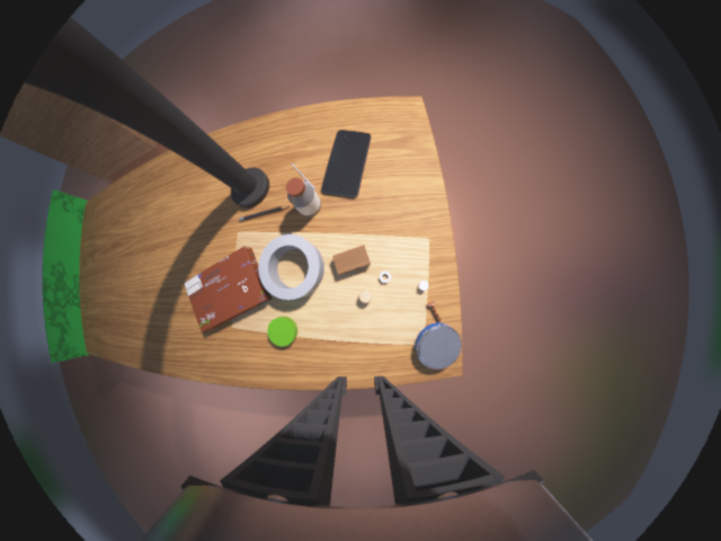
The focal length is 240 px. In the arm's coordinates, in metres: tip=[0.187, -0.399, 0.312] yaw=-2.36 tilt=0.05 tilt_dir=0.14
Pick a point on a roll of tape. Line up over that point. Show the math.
Roll of tape: pixel (273, 262)
Going straight down, the gripper lands at: (366, 313)
Offset right in the picture ≈ -0.171 m
Offset up in the picture ≈ 0.098 m
Picture right, in the arm's axes = (cos(yaw), sin(yaw)) = (cos(-2.36), sin(-2.36)) = (-0.710, -0.704)
Picture up, in the arm's axes = (-sin(yaw), cos(yaw)) = (0.704, -0.710)
Move = offset right × picture right + offset up × picture up = -0.171 × (-0.710, -0.704) + 0.098 × (0.704, -0.710) = (0.190, 0.051) m
Goal = tip + move = (0.187, -0.399) + (0.190, 0.051) = (0.377, -0.348) m
Length of the move = √(0.190² + 0.051²) = 0.197 m
Lined up to begin with (within 0.02 m)? 0.197 ≥ 0.02, so no
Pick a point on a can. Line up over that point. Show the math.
Can: pixel (438, 346)
Going straight down, the gripper lands at: (366, 313)
Offset right in the picture ≈ 0.128 m
Offset up in the picture ≈ -0.060 m
Picture right, in the arm's axes = (cos(yaw), sin(yaw)) = (cos(-2.36), sin(-2.36)) = (-0.710, -0.704)
Picture up, in the arm's axes = (-sin(yaw), cos(yaw)) = (0.704, -0.710)
Move = offset right × picture right + offset up × picture up = 0.128 × (-0.710, -0.704) + (-0.060) × (0.704, -0.710) = (-0.133, -0.048) m
Goal = tip + move = (0.187, -0.399) + (-0.133, -0.048) = (0.054, -0.447) m
Length of the move = √((-0.133)² + (-0.048)²) = 0.141 m
Lined up to begin with (within 0.02 m)? 0.141 ≥ 0.02, so no
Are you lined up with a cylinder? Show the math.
Cylinder: pixel (365, 296)
Going straight down, the gripper lands at: (366, 313)
Offset right in the picture ≈ -0.001 m
Offset up in the picture ≈ 0.033 m
Picture right, in the arm's axes = (cos(yaw), sin(yaw)) = (cos(-2.36), sin(-2.36)) = (-0.710, -0.704)
Picture up, in the arm's axes = (-sin(yaw), cos(yaw)) = (0.704, -0.710)
Move = offset right × picture right + offset up × picture up = -0.001 × (-0.710, -0.704) + 0.033 × (0.704, -0.710) = (0.024, -0.023) m
Goal = tip + move = (0.187, -0.399) + (0.024, -0.023) = (0.211, -0.422) m
Length of the move = √(0.024² + (-0.023)²) = 0.033 m
Lined up (within 0.02 m)? 0.033 ≥ 0.02, so no
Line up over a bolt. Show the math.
Bolt: pixel (432, 306)
Going straight down, the gripper lands at: (366, 313)
Offset right in the picture ≈ 0.121 m
Offset up in the picture ≈ 0.012 m
Picture right, in the arm's axes = (cos(yaw), sin(yaw)) = (cos(-2.36), sin(-2.36)) = (-0.710, -0.704)
Picture up, in the arm's axes = (-sin(yaw), cos(yaw)) = (0.704, -0.710)
Move = offset right × picture right + offset up × picture up = 0.121 × (-0.710, -0.704) + 0.012 × (0.704, -0.710) = (-0.077, -0.094) m
Goal = tip + move = (0.187, -0.399) + (-0.077, -0.094) = (0.110, -0.493) m
Length of the move = √((-0.077)² + (-0.094)²) = 0.122 m
Lined up to begin with (within 0.02 m)? 0.122 ≥ 0.02, so no
